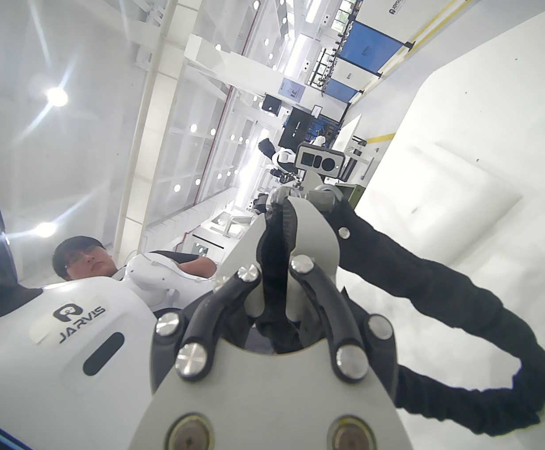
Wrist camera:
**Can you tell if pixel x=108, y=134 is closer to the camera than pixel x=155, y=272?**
no

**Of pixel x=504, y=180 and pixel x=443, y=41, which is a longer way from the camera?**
pixel x=443, y=41

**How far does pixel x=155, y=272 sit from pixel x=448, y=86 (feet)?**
about 2.6 feet

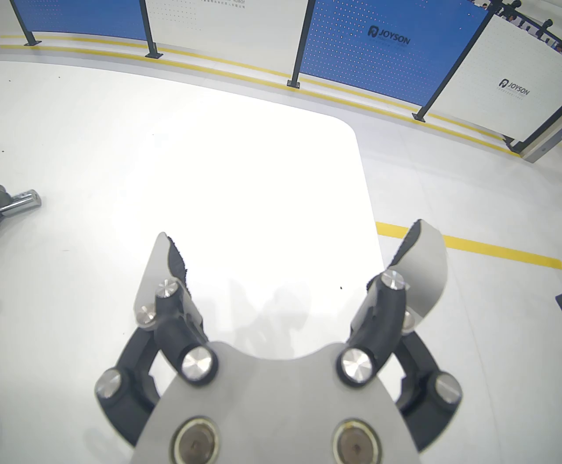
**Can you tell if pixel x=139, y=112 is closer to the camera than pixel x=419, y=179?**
yes

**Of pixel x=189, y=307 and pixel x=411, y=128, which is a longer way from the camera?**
pixel x=411, y=128

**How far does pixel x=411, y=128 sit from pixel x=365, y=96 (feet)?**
about 2.1 feet

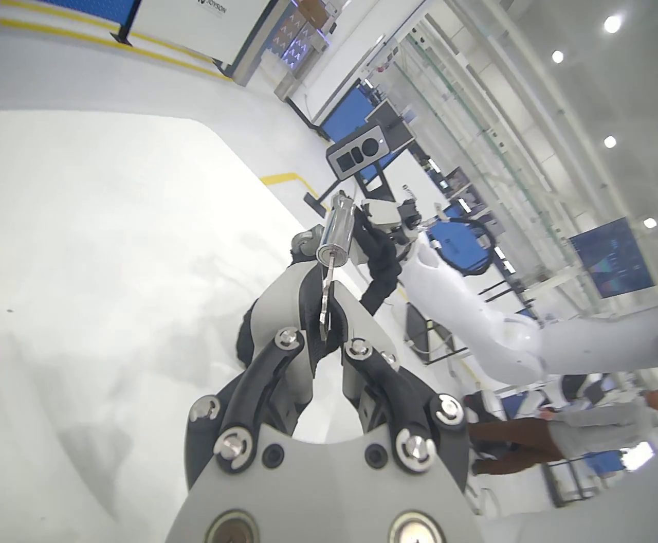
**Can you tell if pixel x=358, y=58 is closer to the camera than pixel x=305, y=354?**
no

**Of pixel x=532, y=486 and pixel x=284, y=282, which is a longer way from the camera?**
pixel x=532, y=486

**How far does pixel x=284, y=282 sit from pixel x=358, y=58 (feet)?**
about 15.1 feet

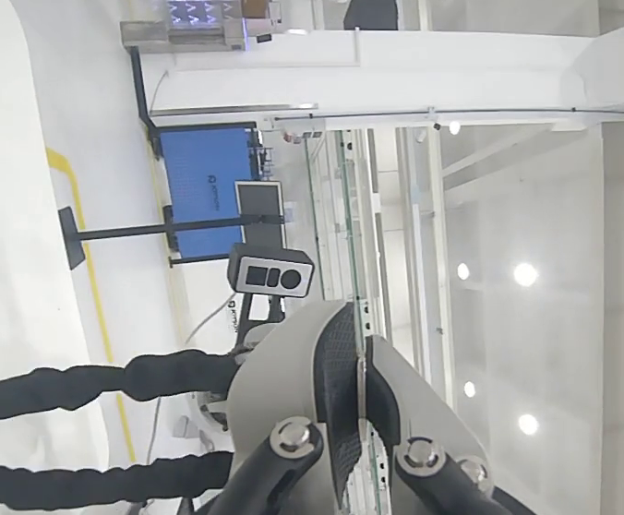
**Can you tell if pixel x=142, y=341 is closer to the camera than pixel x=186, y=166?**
yes

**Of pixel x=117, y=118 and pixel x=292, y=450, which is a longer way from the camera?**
pixel x=117, y=118

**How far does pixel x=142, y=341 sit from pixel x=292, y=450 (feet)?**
about 12.7 feet

